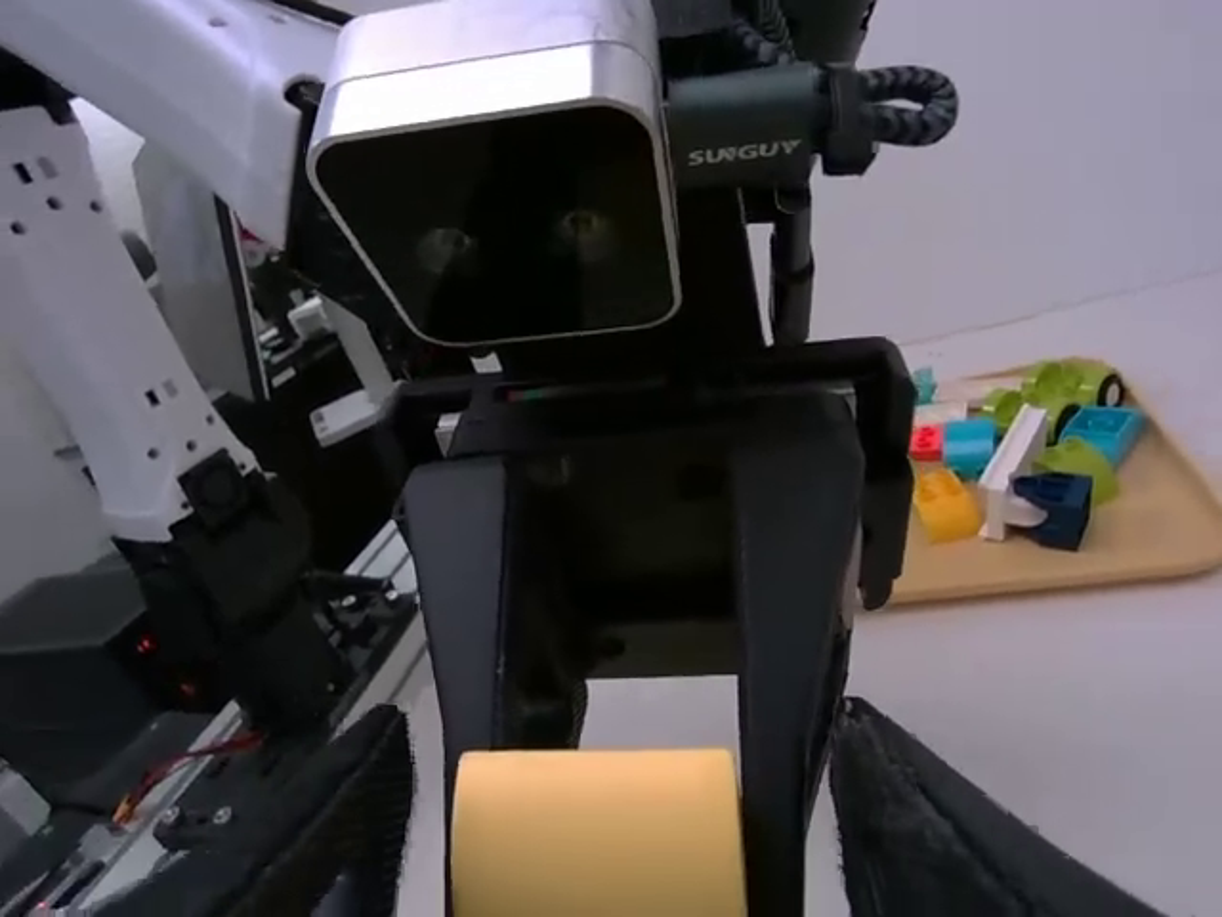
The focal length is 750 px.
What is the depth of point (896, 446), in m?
0.14
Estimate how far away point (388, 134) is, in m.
0.09
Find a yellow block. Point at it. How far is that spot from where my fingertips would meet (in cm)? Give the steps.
Where the fingertips would meet: pixel (618, 742), depth ≈ 9.5 cm
Yellow block: pixel (598, 831), depth ≈ 8.4 cm
Ahead = object depth - fingertip depth = 8.4 - 9.5 = -1.1 cm
Right of the fingertips ≈ -0.2 cm
Down from the fingertips ≈ 0.6 cm
Straight-line distance = sqrt(ahead^2 + right^2 + down^2) = sqrt((-1.1)^2 + (-0.2)^2 + 0.6^2) = 1.3 cm
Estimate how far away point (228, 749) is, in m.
0.45
